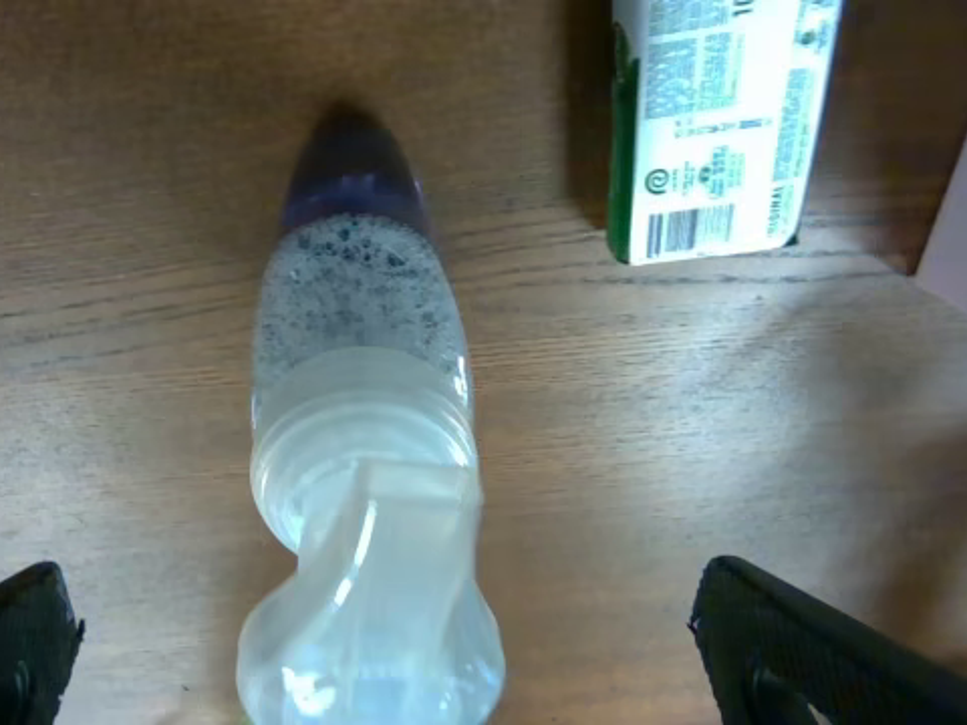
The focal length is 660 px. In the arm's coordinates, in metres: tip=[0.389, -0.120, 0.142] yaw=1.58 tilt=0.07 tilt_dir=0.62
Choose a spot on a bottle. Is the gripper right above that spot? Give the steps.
Bottle: at (371, 647)
Where the gripper would land: (386, 595)
Error right in the image: about -0.002 m
Error up in the image: about -0.004 m
Image right, in the arm's axes = (cos(yaw), sin(yaw)) = (cos(1.58), sin(1.58)) = (-0.009, 1.000)
Image up, in the arm's axes = (-sin(yaw), cos(yaw)) = (-1.000, -0.009)
Move = error right * image right + error up * image up = -0.002 * (-0.009, 1.000) + (-0.004) * (-1.000, -0.009) = (0.004, -0.002) m
Goal = tip + move = (0.389, -0.120) + (0.004, -0.002) = (0.393, -0.122) m
Length of the move = sqrt(0.004^2 + (-0.002)^2) = 0.004 m
Lined up (within 0.02 m)? 0.004 < 0.02, so yes
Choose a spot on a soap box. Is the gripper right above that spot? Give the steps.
Soap box: at (720, 59)
Where the gripper would land: (386, 595)
Error right in the image: about 0.093 m
Error up in the image: about 0.063 m
Image right, in the arm's axes = (cos(yaw), sin(yaw)) = (cos(1.58), sin(1.58)) = (-0.009, 1.000)
Image up, in the arm's axes = (-sin(yaw), cos(yaw)) = (-1.000, -0.009)
Move = error right * image right + error up * image up = 0.093 * (-0.009, 1.000) + 0.063 * (-1.000, -0.009) = (-0.064, 0.092) m
Goal = tip + move = (0.389, -0.120) + (-0.064, 0.092) = (0.325, -0.028) m
Length of the move = sqrt((-0.064)^2 + 0.092^2) = 0.112 m
Lined up (within 0.02 m)? 0.112 >= 0.02, so no
